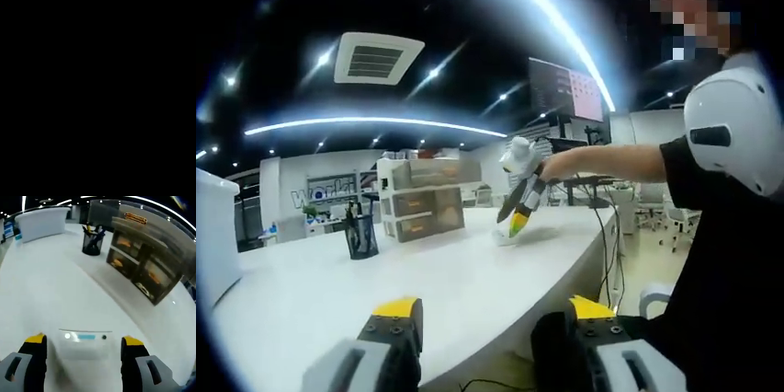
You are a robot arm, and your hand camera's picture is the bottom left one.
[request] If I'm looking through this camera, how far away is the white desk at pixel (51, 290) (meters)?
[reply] Approx. 0.181 meters.
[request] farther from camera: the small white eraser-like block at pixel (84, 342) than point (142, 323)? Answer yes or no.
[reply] No.
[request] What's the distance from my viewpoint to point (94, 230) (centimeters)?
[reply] Approx. 27.0 centimeters.
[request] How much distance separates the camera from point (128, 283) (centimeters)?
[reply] Approx. 25.7 centimeters.
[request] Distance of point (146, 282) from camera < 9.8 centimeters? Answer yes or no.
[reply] No.
